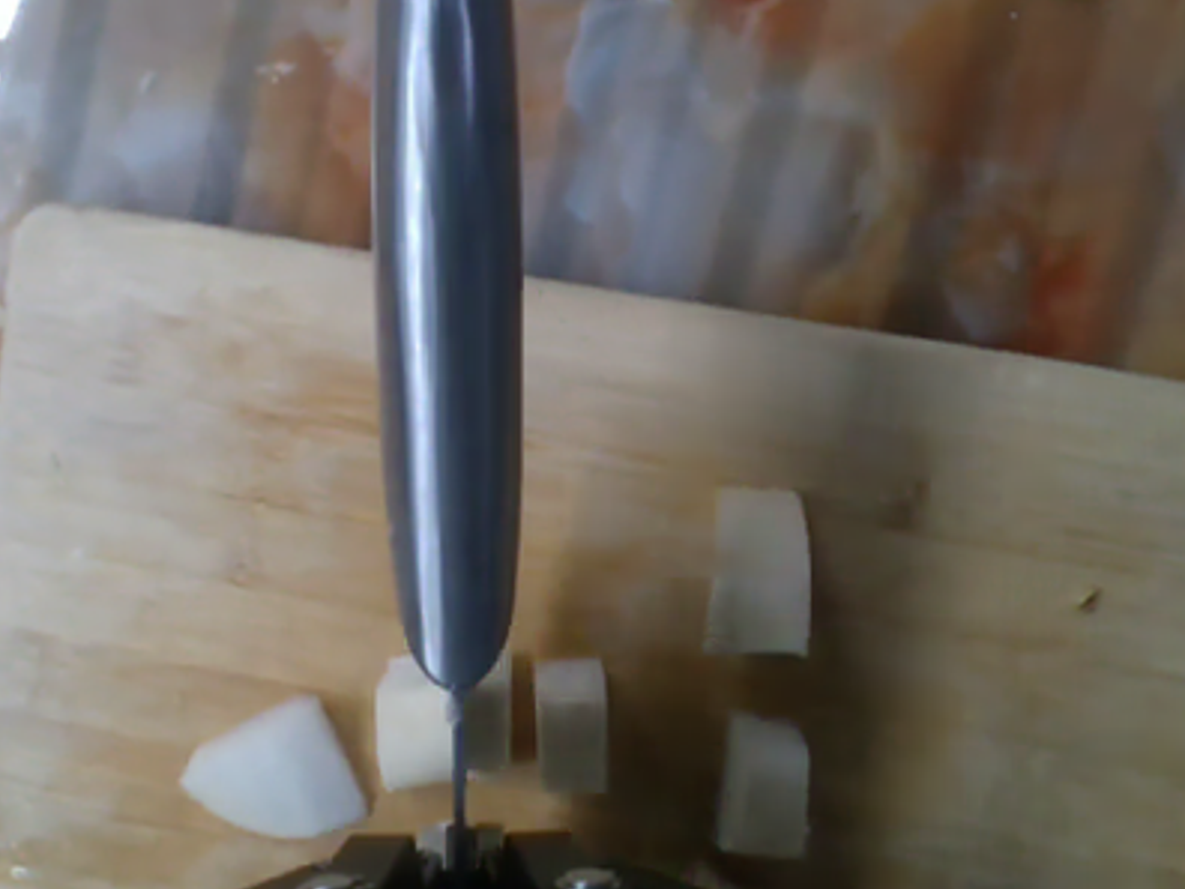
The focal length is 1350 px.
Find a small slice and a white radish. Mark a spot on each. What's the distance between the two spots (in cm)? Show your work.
Small slice: pixel (758, 597), depth: about 26.3 cm
White radish: pixel (267, 776), depth: about 30.6 cm
Offset across the image: about 11.2 cm
Depth offset = 30.6 - 26.3 = 4.3 cm
Total distance = sqrt(offset across the image^2 + depth offset^2) = sqrt(11.2^2 + 4.3^2) = 12.0 cm
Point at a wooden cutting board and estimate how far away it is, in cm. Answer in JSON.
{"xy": [1111, 692], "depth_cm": 27.8}
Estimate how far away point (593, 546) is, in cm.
29.3
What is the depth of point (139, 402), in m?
0.306
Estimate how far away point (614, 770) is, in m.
0.297
